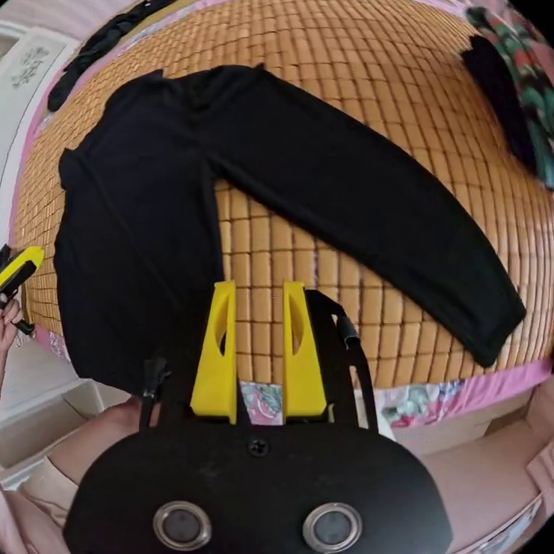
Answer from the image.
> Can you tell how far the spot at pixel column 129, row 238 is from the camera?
From where the picture was taken, the spot at pixel column 129, row 238 is about 249 mm away.
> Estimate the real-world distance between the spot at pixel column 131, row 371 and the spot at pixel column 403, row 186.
The spot at pixel column 131, row 371 and the spot at pixel column 403, row 186 sit about 454 mm from each other.
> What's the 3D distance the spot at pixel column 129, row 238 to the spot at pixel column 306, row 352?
The distance of the spot at pixel column 129, row 238 from the spot at pixel column 306, row 352 is about 293 mm.
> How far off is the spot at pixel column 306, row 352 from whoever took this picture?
The distance from the camera to the spot at pixel column 306, row 352 is 76 mm.
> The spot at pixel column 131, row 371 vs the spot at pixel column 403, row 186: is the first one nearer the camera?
No
